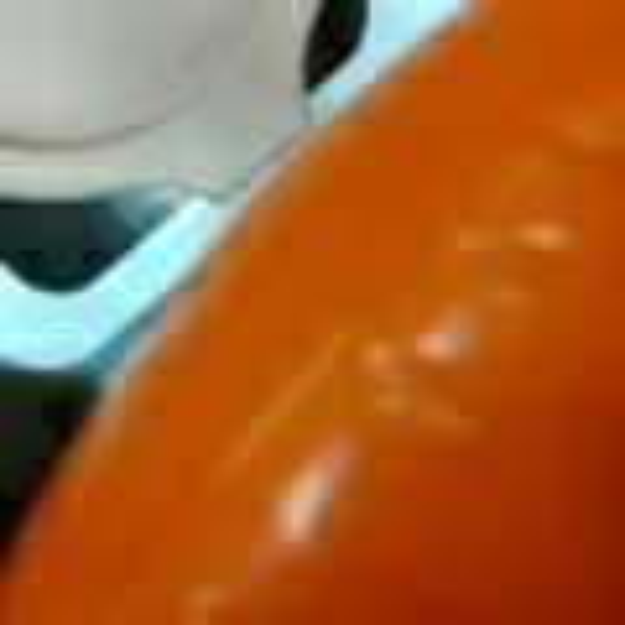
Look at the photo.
Given 42 cm, is pixel (143, 164) nearer the camera than that?
A: No B: Yes

B: Yes

Given 40 cm, is pixel (164, 23) nearer the camera than that?
A: Yes B: No

A: Yes

Given 35 cm, is pixel (65, 85) nearer the camera than that?
A: Yes B: No

A: Yes

